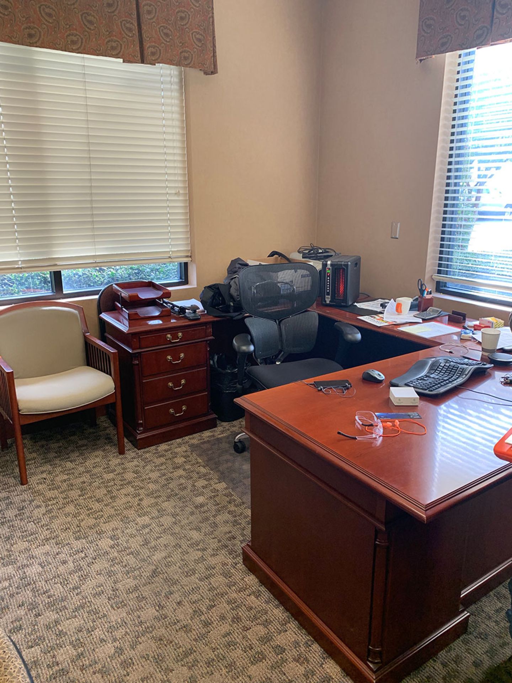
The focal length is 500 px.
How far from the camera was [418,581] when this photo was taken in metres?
1.46

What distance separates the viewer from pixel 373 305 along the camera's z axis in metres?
3.30

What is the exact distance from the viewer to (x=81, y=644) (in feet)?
5.50

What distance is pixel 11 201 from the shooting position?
2850 mm

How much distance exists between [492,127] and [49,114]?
100 inches

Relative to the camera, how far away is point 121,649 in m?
1.66

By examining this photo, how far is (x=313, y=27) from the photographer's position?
3.67 meters

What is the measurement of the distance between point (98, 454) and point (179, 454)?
0.48 m

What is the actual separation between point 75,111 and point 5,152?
0.48 meters

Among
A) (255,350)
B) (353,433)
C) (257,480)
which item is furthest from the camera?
(255,350)

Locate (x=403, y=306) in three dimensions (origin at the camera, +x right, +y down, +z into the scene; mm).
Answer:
(889, -211, 2986)

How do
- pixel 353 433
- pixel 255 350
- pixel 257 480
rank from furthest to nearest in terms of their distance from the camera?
pixel 255 350
pixel 257 480
pixel 353 433

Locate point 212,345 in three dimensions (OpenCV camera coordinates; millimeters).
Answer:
(-313, 27, 3529)

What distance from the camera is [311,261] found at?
356cm

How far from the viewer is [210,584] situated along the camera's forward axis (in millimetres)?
1923

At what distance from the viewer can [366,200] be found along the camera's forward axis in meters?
3.58

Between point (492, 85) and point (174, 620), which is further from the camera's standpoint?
point (492, 85)

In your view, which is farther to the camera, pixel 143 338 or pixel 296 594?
pixel 143 338

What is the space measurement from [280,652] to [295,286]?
182 cm

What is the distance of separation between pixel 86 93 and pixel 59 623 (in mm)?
2784

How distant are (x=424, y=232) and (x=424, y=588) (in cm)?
232

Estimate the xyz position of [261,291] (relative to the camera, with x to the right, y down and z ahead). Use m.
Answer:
(0.03, -0.28, 2.74)

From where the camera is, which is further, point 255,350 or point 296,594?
point 255,350
